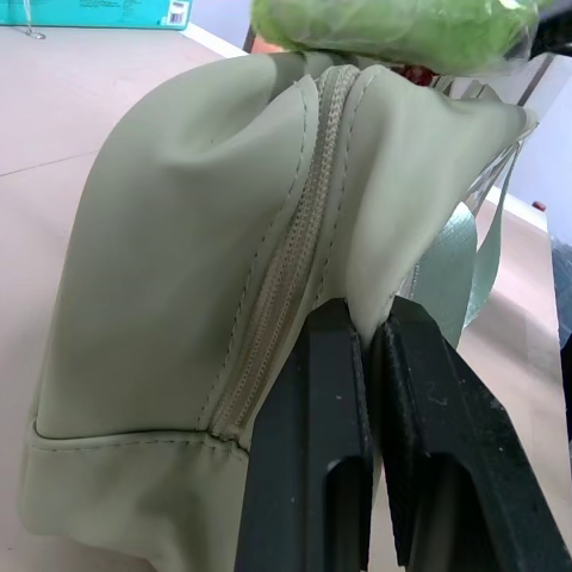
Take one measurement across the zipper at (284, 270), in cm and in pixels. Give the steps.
True size ≈ 8.8 cm
Edges: (232, 437), (349, 65)
Size in the image = √((349 − 232)² + (437 − 65)²) = 390 px
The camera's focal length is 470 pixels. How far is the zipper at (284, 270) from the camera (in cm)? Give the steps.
Depth = focal length × true size ÷ size in the image = 470 × 8.8 ÷ 390 = 10.6 cm
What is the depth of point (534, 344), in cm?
38.3
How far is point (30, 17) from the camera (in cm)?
44.8
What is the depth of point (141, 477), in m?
0.113
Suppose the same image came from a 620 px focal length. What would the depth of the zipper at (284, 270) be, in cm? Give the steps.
Depth = focal length × true size ÷ size in the image = 620 × 8.8 ÷ 390 = 14.0 cm
